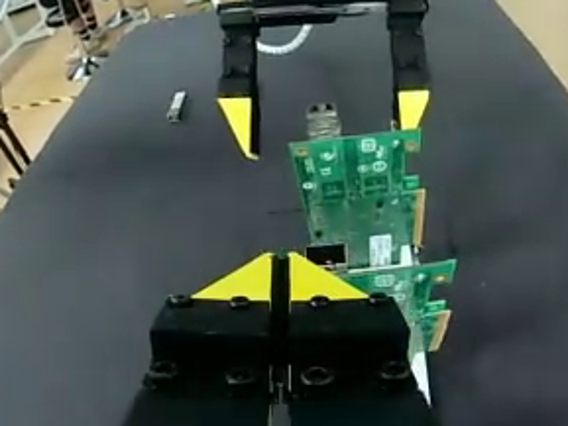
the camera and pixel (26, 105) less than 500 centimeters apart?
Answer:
Yes.
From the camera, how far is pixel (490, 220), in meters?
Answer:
0.313 meters.
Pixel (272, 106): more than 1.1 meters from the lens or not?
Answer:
No.
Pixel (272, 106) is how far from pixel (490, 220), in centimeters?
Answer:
27.8 centimeters.
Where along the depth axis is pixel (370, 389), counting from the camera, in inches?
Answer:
3.0 inches.
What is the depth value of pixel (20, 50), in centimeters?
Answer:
309.5 centimeters.
